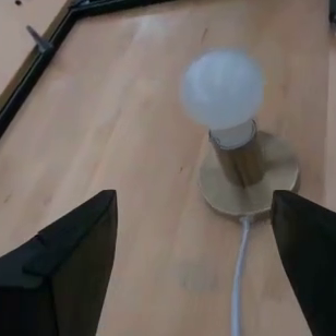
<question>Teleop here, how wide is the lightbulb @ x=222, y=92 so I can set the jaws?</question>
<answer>2 inches</answer>
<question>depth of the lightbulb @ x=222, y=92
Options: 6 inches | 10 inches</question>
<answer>10 inches</answer>
